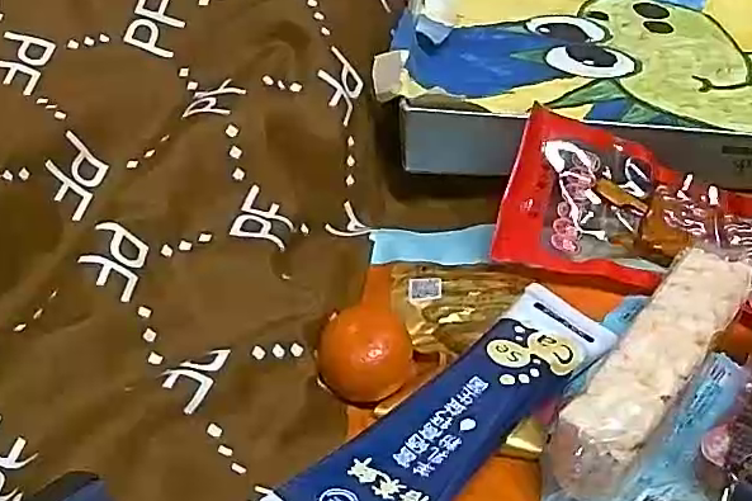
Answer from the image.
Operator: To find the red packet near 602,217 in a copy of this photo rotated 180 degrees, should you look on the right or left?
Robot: Left
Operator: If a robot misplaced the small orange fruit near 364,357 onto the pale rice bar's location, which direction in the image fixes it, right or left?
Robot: Left
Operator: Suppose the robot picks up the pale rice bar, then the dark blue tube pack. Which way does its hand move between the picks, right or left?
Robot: Left
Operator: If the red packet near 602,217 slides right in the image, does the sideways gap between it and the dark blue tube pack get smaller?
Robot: No
